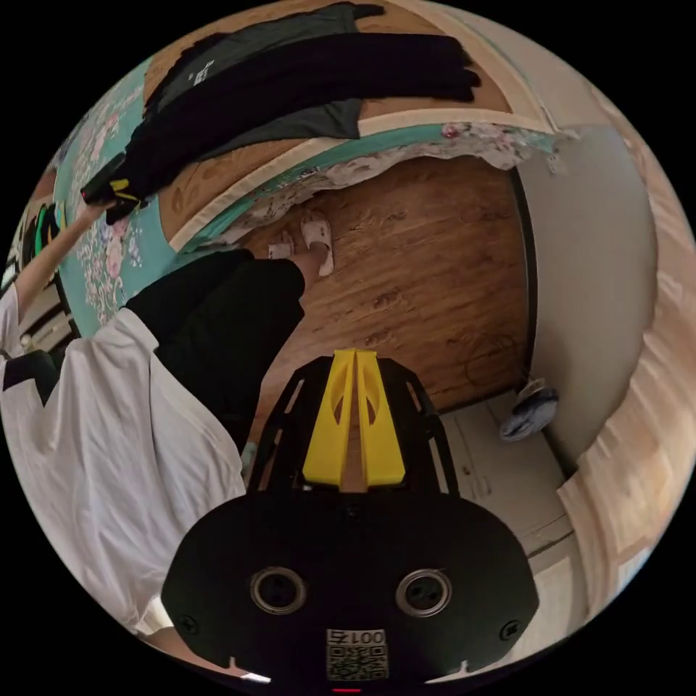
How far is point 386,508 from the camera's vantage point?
1.75 inches

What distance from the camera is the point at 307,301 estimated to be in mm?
1317

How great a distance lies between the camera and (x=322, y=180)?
0.583 meters

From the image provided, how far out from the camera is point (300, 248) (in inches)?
43.07

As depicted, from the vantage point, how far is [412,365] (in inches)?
63.09
